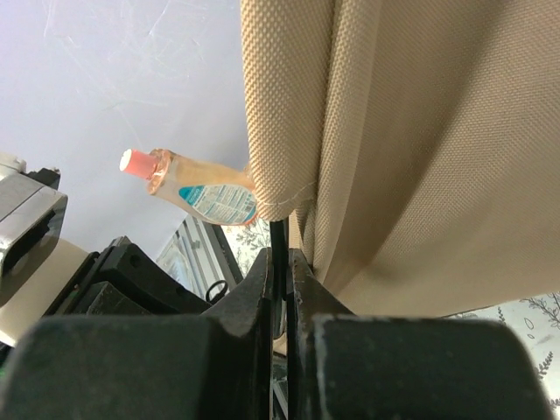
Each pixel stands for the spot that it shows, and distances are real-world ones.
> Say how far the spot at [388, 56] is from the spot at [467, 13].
Roughly 2.5 centimeters.
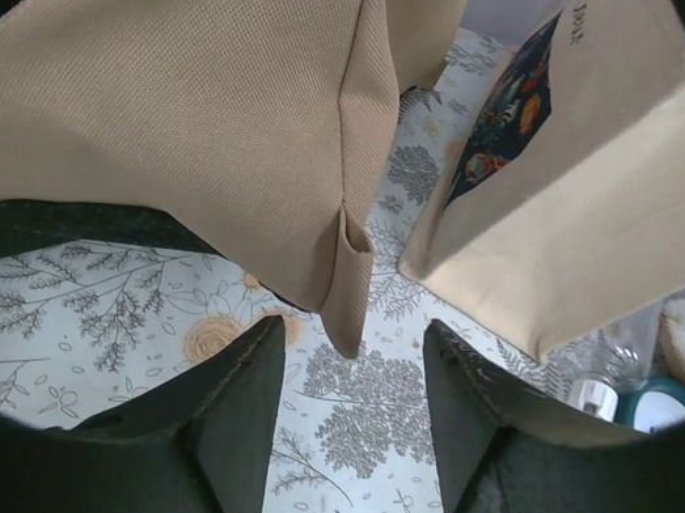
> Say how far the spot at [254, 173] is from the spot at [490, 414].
Roughly 9.2 centimeters.
